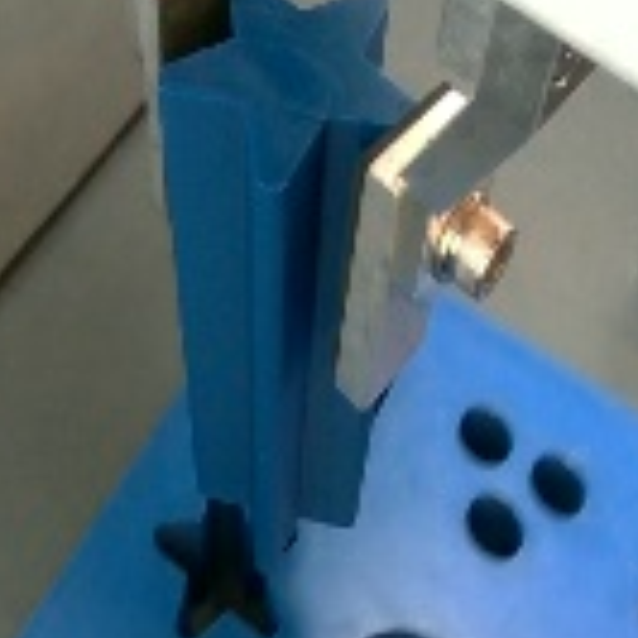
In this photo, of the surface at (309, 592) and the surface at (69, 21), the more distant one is the surface at (69, 21).
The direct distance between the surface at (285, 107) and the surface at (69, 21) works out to 28.2 centimeters.
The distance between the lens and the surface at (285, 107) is 12.2 centimeters.
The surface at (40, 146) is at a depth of 35.1 centimeters.
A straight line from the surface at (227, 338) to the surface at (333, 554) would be 10.7 centimeters long.
